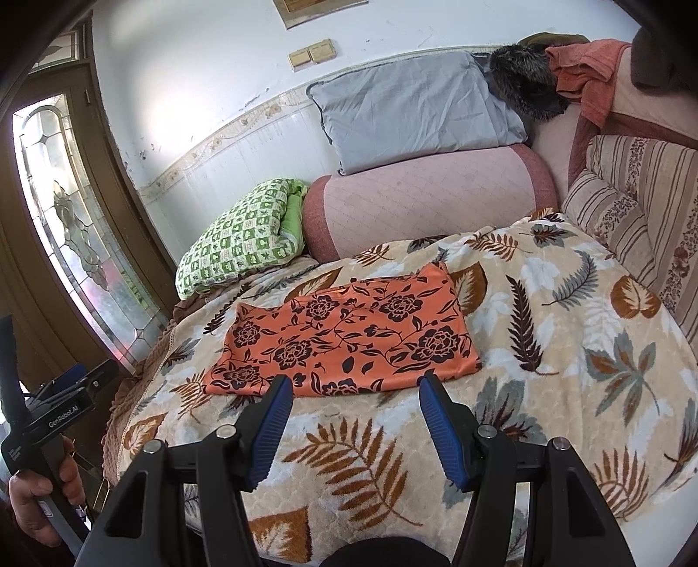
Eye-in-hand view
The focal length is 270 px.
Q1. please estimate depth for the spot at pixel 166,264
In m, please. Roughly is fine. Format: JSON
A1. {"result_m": 1.13}

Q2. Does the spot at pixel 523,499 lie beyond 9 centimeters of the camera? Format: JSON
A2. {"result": true}

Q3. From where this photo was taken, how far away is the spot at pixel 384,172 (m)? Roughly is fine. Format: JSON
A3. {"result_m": 0.73}

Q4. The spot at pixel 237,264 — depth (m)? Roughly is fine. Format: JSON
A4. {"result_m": 0.75}

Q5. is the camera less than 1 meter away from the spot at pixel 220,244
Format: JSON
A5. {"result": true}

